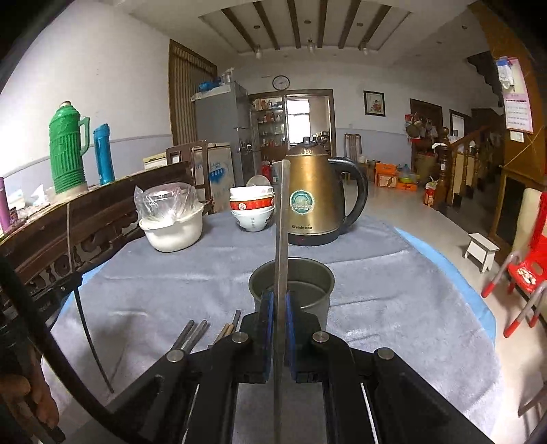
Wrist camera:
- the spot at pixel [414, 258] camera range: 363 millimetres.
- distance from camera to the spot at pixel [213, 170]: 2006 millimetres.
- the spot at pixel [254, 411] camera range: 159 millimetres.
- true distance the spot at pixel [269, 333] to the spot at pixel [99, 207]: 635 millimetres.
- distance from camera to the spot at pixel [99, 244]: 450 millimetres.
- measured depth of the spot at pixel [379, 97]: 3339 millimetres.
